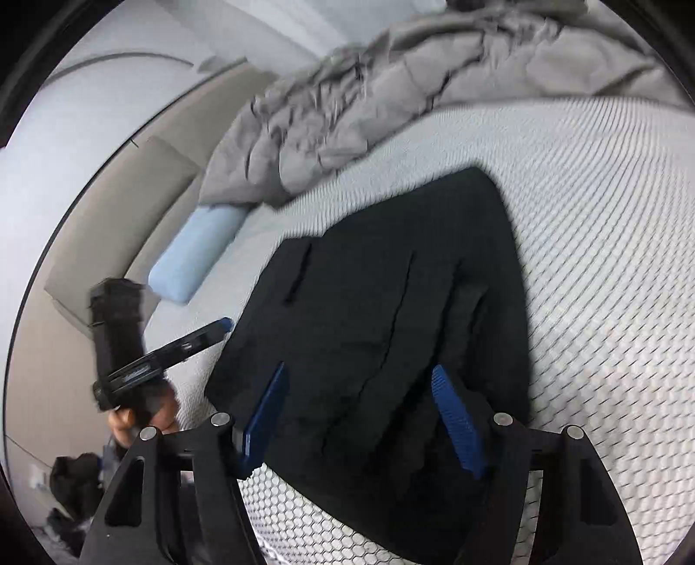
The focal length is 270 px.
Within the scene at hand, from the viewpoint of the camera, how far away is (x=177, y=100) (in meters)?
1.066

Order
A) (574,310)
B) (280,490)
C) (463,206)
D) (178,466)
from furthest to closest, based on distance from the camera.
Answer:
1. (463,206)
2. (280,490)
3. (574,310)
4. (178,466)

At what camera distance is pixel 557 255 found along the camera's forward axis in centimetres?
15.0

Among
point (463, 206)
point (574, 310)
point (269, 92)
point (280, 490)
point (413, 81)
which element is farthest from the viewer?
point (269, 92)

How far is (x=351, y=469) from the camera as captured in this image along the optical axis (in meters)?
0.133

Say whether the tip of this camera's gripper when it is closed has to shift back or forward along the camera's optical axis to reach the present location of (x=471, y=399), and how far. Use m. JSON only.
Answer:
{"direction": "back", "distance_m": 0.048}

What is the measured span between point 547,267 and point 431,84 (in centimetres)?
49.2

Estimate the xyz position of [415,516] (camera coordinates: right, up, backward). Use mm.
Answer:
(32, -116, -102)

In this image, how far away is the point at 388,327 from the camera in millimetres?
181

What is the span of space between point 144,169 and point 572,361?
165.1 centimetres

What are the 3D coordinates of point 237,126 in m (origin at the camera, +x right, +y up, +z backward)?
(-0.423, 0.618, -0.763)

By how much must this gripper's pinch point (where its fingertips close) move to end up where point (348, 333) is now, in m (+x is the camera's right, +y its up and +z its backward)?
(-0.005, 0.009, -0.071)

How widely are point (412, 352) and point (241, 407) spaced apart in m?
0.108

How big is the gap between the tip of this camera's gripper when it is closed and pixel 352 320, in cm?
7.7

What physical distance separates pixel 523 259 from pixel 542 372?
0.086 metres

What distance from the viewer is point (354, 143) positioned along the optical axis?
0.526 m

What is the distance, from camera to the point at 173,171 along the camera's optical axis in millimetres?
1047

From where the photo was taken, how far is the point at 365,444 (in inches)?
5.44

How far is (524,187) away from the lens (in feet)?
0.662

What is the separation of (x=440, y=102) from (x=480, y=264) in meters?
0.455

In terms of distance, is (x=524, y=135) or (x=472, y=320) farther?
(x=524, y=135)

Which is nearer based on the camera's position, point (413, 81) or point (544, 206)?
point (544, 206)

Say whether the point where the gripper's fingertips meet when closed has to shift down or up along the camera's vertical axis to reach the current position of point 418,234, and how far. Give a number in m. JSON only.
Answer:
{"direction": "up", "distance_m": 0.090}

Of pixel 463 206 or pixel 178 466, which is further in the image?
pixel 463 206

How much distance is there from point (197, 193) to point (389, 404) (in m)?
1.373

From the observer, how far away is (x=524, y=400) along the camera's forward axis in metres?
0.116

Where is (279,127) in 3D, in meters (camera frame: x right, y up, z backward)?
(-0.228, 0.518, -0.681)
